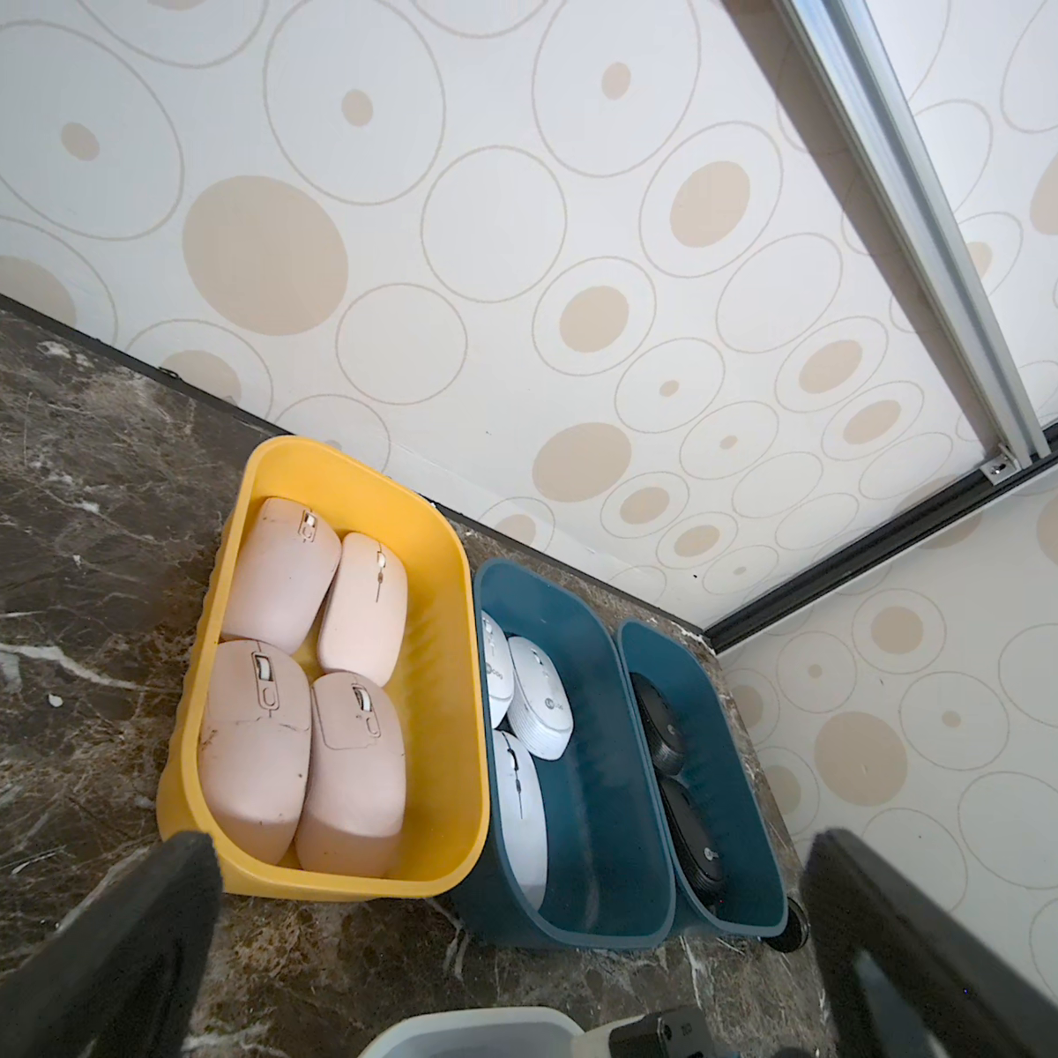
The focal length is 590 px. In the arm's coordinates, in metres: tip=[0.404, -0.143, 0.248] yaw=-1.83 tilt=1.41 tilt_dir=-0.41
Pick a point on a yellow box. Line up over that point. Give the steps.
Yellow box: pixel (436, 568)
Where the gripper would land: below the image
Error right in the image: about 0.098 m
Error up in the image: about 0.281 m
Image right, in the arm's axes = (cos(yaw), sin(yaw)) = (cos(-1.83), sin(-1.83)) = (-0.256, -0.967)
Image up, in the arm's axes = (-sin(yaw), cos(yaw)) = (0.967, -0.256)
Move = error right * image right + error up * image up = 0.098 * (-0.256, -0.967) + 0.281 * (0.967, -0.256) = (0.247, -0.167) m
New position = tip + move = (0.404, -0.143) + (0.247, -0.167) = (0.651, -0.310) m
Length of the move = sqrt(0.247^2 + (-0.167)^2) = 0.298 m
Lined up before the move (within 0.02 m)? 0.298 >= 0.02, so no
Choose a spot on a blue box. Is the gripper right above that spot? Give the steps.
Blue box: pixel (612, 808)
Where the gripper would land: below the image
Error right in the image: about 0.290 m
Error up in the image: about 0.178 m
Image right, in the arm's axes = (cos(yaw), sin(yaw)) = (cos(-1.83), sin(-1.83)) = (-0.256, -0.967)
Image up, in the arm's axes = (-sin(yaw), cos(yaw)) = (0.967, -0.256)
Move = error right * image right + error up * image up = 0.290 * (-0.256, -0.967) + 0.178 * (0.967, -0.256) = (0.098, -0.326) m
New position = tip + move = (0.404, -0.143) + (0.098, -0.326) = (0.502, -0.469) m
Length of the move = sqrt(0.098^2 + (-0.326)^2) = 0.340 m
Lined up (within 0.02 m)? 0.340 >= 0.02, so no
